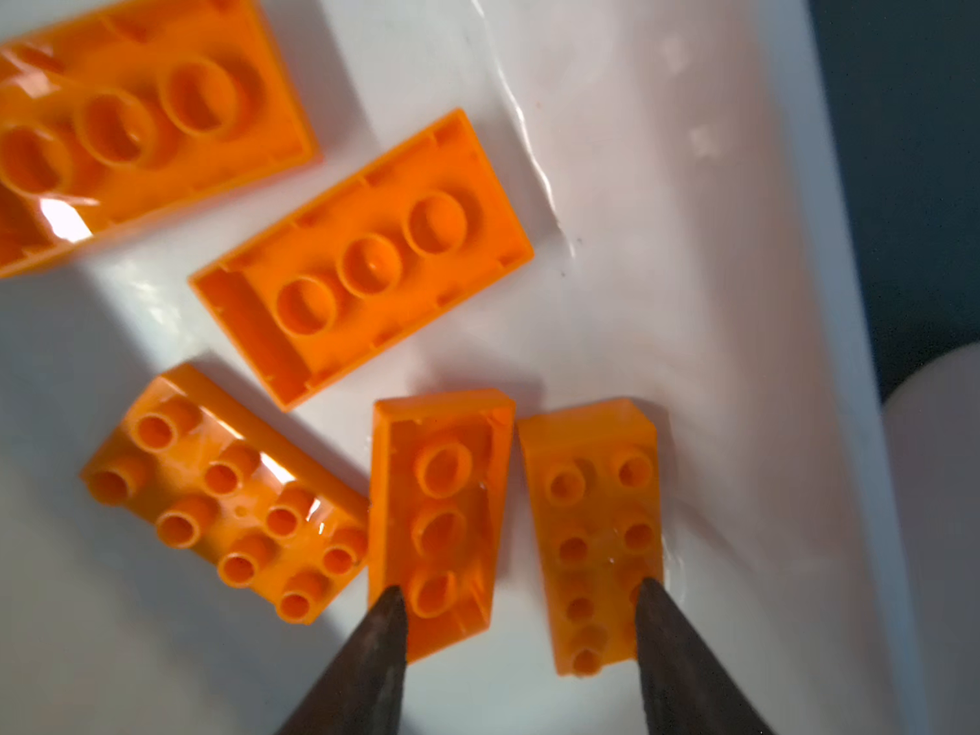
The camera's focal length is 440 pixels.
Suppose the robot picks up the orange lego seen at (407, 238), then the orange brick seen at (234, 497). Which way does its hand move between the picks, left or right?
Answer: left
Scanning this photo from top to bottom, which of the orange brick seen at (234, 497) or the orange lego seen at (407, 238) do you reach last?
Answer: the orange brick
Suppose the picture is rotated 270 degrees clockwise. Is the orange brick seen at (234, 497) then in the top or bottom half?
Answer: bottom
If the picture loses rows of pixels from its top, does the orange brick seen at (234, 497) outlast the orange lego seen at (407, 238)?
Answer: yes
